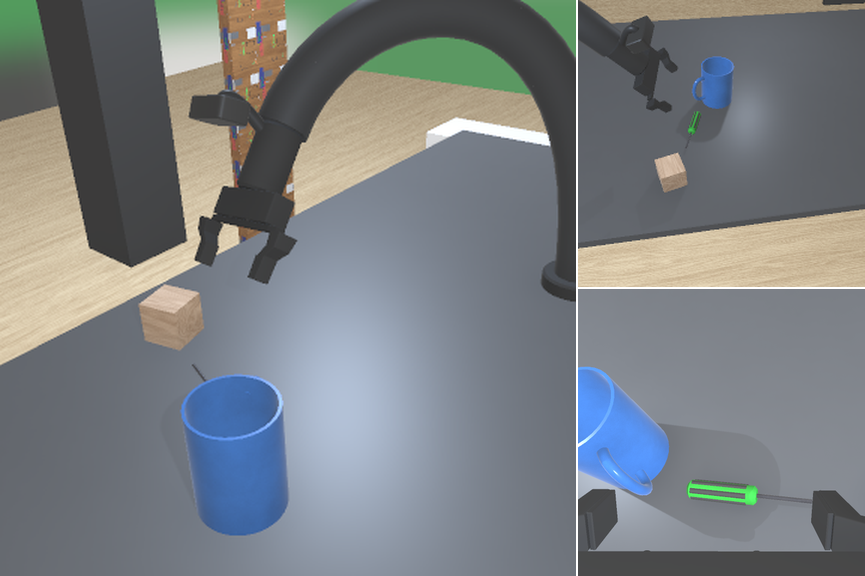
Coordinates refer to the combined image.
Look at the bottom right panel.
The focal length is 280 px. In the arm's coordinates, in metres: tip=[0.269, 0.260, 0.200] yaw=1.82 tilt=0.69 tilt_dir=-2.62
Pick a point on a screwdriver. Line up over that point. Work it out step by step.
Screwdriver: pixel (731, 493)
Going straight down, the gripper lands at: (755, 534)
Gap right in the image ≈ -0.021 m
Gap up in the image ≈ 0.036 m
Image right, in the arm's axes = (cos(yaw), sin(yaw)) = (cos(1.82), sin(1.82)) = (-0.247, 0.969)
Image up, in the arm's axes = (-sin(yaw), cos(yaw)) = (-0.969, -0.247)
Move = gap right × image right + gap up × image up = -0.021 × (-0.247, 0.969) + 0.036 × (-0.969, -0.247) = (-0.030, -0.029) m
Target = tip + move = (0.269, 0.260) + (-0.030, -0.029) = (0.239, 0.231) m
Length of the move = √((-0.030)² + (-0.029)²) = 0.042 m
Lined up before the move (within 0.02 m)? 0.042 ≥ 0.02, so no
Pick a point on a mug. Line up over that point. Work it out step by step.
Mug: pixel (580, 414)
Going straight down, the gripper lands at: (755, 534)
Gap right in the image ≈ -0.178 m
Gap up in the image ≈ 0.117 m
Image right, in the arm's axes = (cos(yaw), sin(yaw)) = (cos(1.82), sin(1.82)) = (-0.247, 0.969)
Image up, in the arm's axes = (-sin(yaw), cos(yaw)) = (-0.969, -0.247)
Move = gap right × image right + gap up × image up = -0.178 × (-0.247, 0.969) + 0.117 × (-0.969, -0.247) = (-0.069, -0.201) m
Target = tip + move = (0.269, 0.260) + (-0.069, -0.201) = (0.200, 0.059) m
Length of the move = √((-0.069)² + (-0.201)²) = 0.213 m
Lined up before the move (within 0.02 m)? 0.213 ≥ 0.02, so no
